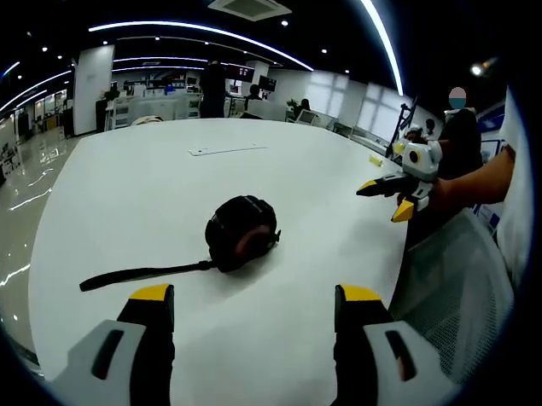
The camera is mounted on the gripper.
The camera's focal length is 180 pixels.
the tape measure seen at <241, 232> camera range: 18.0 cm.
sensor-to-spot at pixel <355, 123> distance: 492.7 cm.
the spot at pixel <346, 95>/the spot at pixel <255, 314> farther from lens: The spot at pixel <346, 95>.
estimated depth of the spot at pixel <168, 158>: 43.6 cm.
